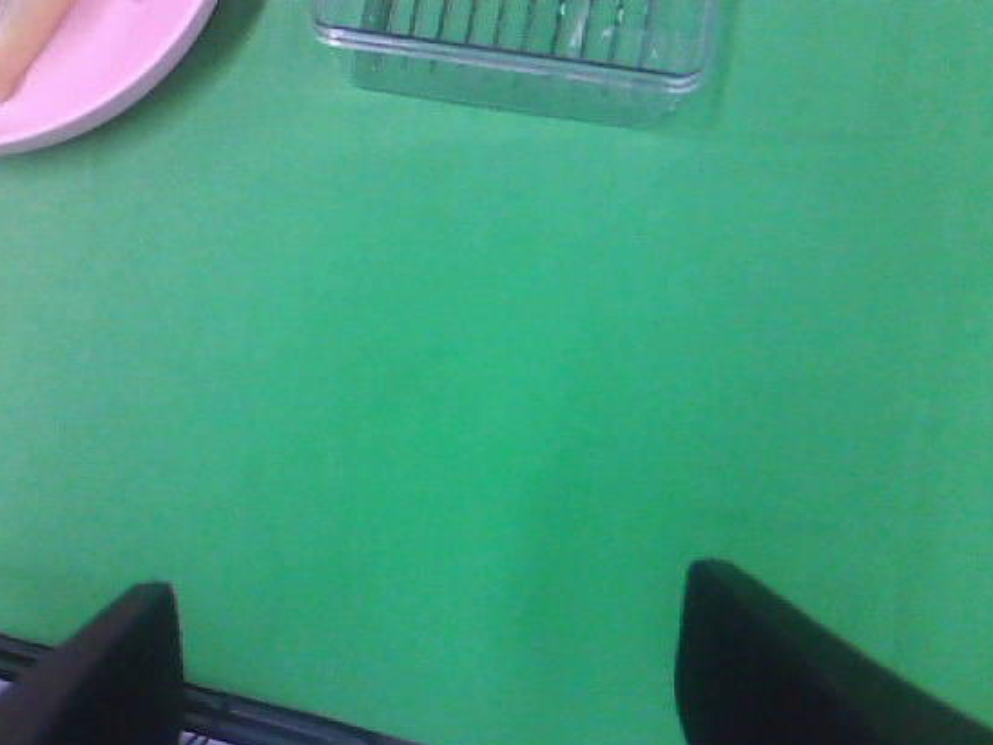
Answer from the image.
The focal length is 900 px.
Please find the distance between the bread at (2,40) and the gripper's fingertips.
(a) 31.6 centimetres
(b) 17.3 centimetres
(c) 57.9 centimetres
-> (a) 31.6 centimetres
